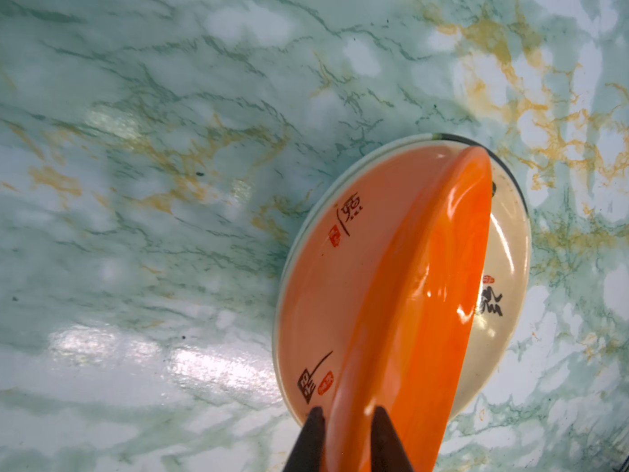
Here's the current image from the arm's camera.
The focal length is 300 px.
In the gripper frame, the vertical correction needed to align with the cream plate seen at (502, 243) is 1.5 cm up.
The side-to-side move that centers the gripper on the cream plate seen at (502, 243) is 9.1 cm right.
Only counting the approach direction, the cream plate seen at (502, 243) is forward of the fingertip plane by 9.2 cm.
